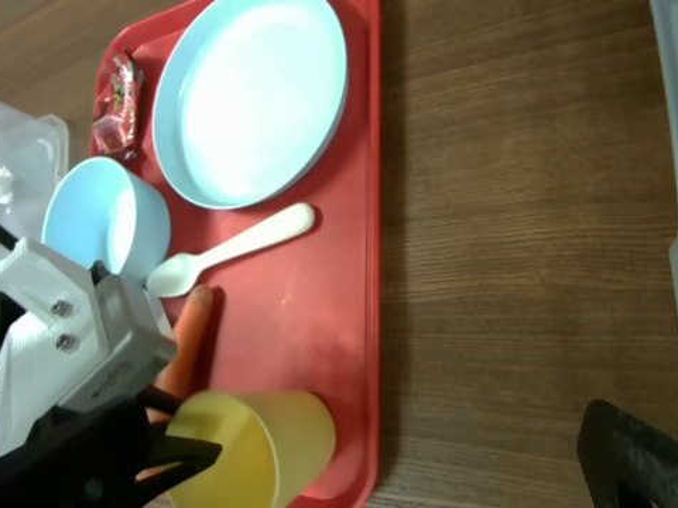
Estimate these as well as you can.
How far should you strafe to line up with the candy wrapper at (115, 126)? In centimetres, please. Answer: Left 22.8 centimetres.
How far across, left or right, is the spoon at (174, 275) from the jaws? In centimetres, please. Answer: Left 15.0 centimetres.
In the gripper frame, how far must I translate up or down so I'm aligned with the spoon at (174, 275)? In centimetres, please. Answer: Down 9.7 centimetres.
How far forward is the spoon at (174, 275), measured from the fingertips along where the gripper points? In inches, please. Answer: 9.9 inches.
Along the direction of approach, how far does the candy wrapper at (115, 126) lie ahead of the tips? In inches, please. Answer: 14.1 inches.
